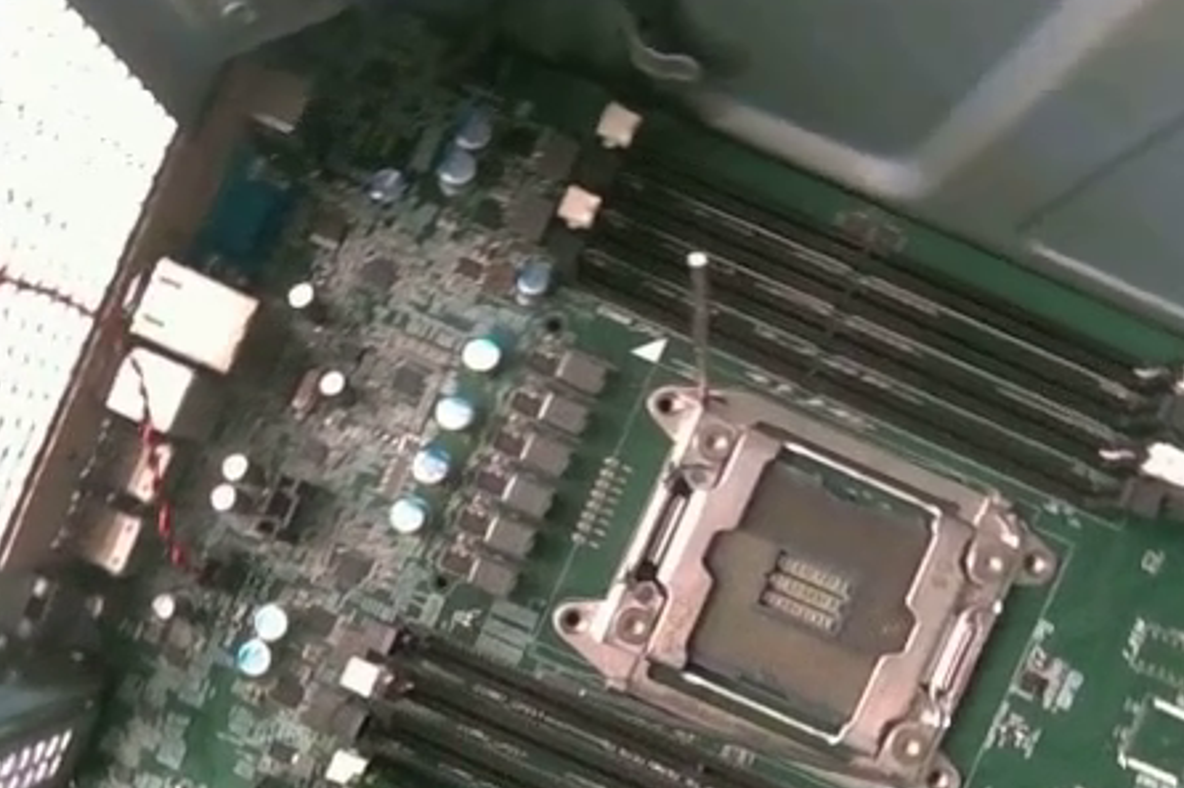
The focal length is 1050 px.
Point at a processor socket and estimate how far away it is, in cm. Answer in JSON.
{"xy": [805, 595], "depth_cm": 24.6}
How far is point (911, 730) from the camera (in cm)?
24.0
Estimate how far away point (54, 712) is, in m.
0.227
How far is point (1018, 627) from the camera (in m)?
0.246
